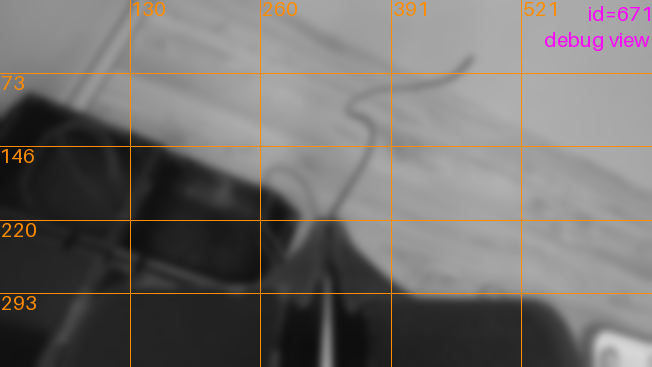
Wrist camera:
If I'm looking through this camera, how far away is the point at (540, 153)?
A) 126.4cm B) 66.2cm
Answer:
B) 66.2cm
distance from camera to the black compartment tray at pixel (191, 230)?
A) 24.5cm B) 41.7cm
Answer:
B) 41.7cm
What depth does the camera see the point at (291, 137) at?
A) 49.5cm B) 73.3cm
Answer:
A) 49.5cm
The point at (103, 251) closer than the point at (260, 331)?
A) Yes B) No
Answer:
B) No
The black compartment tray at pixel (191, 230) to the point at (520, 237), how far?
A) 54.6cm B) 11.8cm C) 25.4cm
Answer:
A) 54.6cm
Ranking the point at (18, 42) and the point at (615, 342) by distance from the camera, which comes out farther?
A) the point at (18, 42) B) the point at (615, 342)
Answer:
B) the point at (615, 342)
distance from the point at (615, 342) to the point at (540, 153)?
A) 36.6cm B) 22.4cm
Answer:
A) 36.6cm
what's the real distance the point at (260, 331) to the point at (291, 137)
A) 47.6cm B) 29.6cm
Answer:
A) 47.6cm
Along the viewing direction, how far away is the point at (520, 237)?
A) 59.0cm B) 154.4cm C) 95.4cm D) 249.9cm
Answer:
A) 59.0cm
